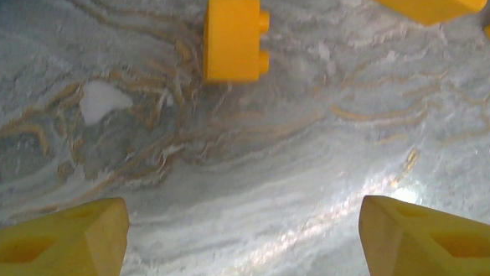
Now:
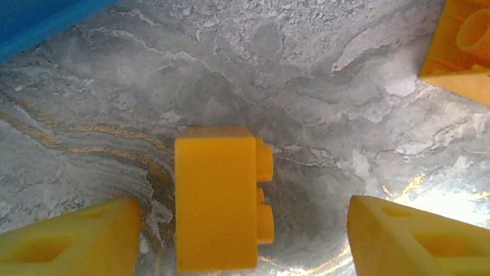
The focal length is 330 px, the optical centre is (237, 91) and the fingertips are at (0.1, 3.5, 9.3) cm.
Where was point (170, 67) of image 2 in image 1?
out of view
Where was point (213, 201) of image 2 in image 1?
[233, 34]
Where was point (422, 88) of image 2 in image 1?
[366, 2]
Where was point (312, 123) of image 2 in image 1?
[291, 20]
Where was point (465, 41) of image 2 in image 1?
out of view
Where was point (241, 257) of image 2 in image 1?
[250, 70]
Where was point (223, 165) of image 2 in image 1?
[240, 12]
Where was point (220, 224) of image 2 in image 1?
[237, 48]
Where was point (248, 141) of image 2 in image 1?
out of view
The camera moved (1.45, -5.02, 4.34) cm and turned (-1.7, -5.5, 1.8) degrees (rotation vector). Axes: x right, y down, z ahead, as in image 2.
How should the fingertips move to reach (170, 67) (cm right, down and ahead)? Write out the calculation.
Match in image 1: out of view, so can't triangulate
Depth ≈ 10.8 cm
Right of the camera = (x - centre x) · depth / focal length = (170 - 237) · 10.8 / 330 = -2.2 cm
Down from the camera = (y - centre y) · depth / focal length = (67 - 91) · 10.8 / 330 = -0.8 cm
From the fingertips = (right, down, depth) - fingertips = (-2.2, -0.8, 10.8) - (0.1, 3.5, 9.3) = (-2.3, -4.3, 1.5) cm
Would the fingertips close on that exact spot? no
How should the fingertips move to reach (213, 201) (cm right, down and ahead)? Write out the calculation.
Match in image 1: (233, 34)
Lens distortion: small
Without the rotation = (233, 34) rotated by (1.7, 5.5, -1.8) degrees = (263, 23)
Parallax in y = 23 - 201 = -178 px
Pixels from centre = 23 - 91 = -68 px
Depth = (focal length · move down - pixels from centre · move ahead) / parallax = (330 · (-5.02) - (-68) · 4.34) / (-178) = (-1656.6 - (-295.12)) / (-178) = -1361.48 / (-178) = 7.6 cm
Right of the camera = (x - centre x) · depth / focal length = (213 - 237) · 7.6 / 330 = -0.6 cm
Down from the camera = (y - centre y) · depth / focal length = (201 - 91) · 7.6 / 330 = 2.5 cm
From the fingertips = (right, down, depth) - fingertips = (-0.6, 2.5, 7.6) - (0.1, 3.5, 9.3) = (-0.7, -1.0, -1.7) cm
Would the fingertips close on that exact spot? maybe
